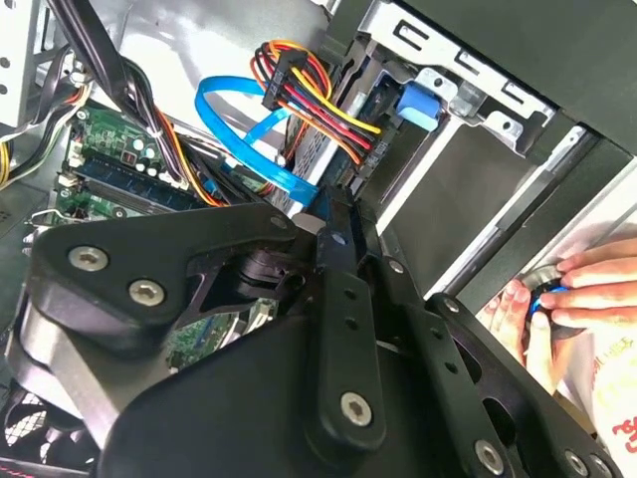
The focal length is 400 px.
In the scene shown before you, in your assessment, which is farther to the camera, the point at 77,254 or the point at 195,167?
the point at 195,167

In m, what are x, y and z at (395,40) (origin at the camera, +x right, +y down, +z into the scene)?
(0.027, -0.066, 0.132)

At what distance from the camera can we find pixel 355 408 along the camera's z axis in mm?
63

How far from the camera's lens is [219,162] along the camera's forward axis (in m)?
0.271

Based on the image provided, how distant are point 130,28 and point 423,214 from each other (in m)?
0.241

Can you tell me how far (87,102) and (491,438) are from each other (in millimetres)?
322

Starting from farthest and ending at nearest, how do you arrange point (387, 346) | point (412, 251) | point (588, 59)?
point (412, 251) > point (588, 59) > point (387, 346)

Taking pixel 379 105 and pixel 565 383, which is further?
pixel 565 383

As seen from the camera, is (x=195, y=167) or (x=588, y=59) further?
(x=195, y=167)

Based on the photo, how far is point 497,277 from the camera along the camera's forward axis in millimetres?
185

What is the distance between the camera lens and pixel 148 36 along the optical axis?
0.276 meters

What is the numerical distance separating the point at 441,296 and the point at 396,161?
0.237ft

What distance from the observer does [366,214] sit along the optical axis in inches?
5.89

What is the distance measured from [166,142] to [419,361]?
0.712ft

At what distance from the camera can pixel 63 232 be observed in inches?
2.78

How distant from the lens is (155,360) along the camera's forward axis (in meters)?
0.070

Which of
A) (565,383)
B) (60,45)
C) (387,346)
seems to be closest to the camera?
(387,346)

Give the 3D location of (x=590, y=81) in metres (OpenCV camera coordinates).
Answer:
(0.097, -0.055, 0.139)

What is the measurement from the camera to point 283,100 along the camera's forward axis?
16.1 cm

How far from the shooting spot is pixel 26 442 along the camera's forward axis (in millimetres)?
302

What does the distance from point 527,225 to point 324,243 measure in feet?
0.351

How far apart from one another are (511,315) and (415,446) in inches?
15.28

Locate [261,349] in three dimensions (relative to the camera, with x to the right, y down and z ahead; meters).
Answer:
(-0.010, 0.021, 0.074)
